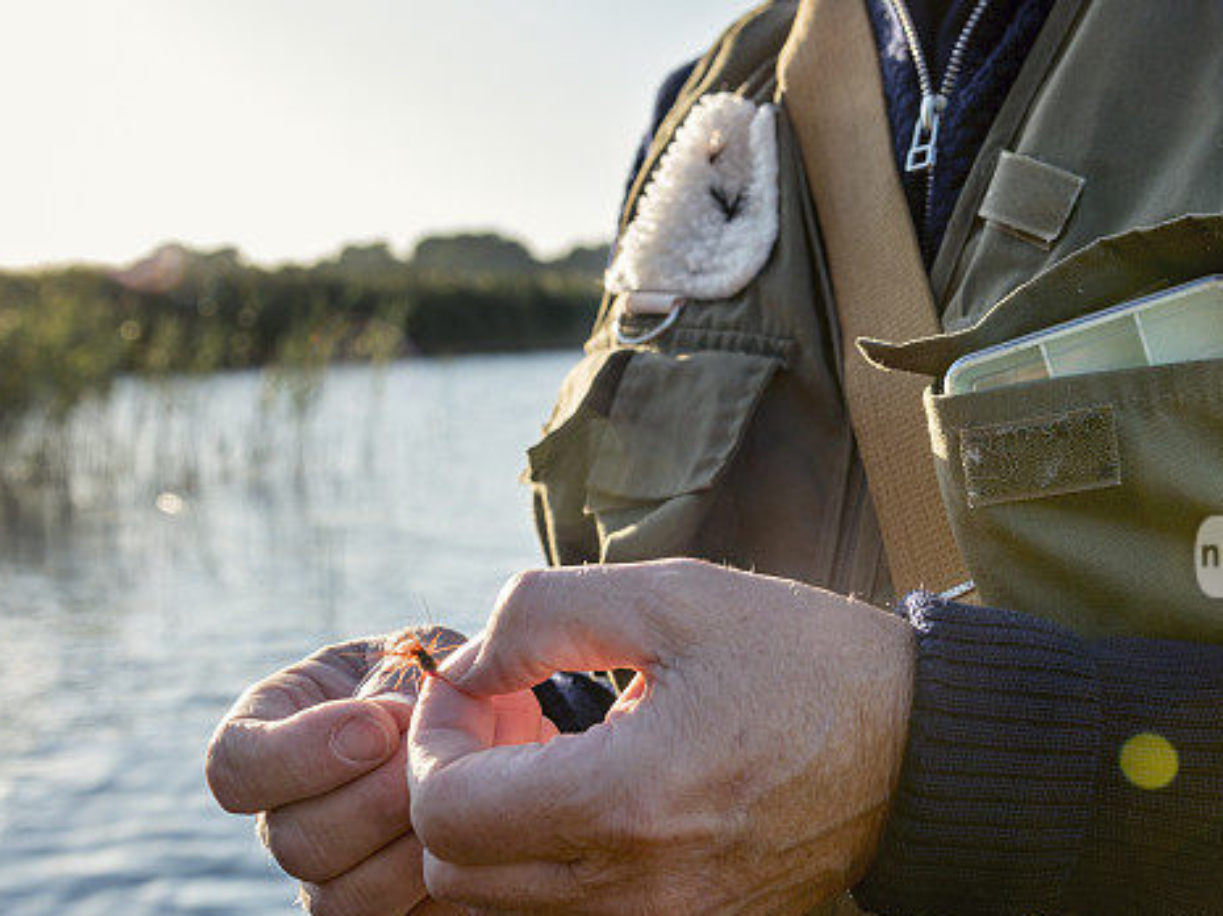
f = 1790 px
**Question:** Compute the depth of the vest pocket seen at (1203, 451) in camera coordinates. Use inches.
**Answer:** 17.2 inches

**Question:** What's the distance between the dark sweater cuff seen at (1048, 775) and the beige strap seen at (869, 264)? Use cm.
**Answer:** 21.0 centimetres

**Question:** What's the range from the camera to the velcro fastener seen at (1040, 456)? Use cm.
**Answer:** 44.7 centimetres

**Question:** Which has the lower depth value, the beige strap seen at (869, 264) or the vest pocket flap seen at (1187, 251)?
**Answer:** the vest pocket flap

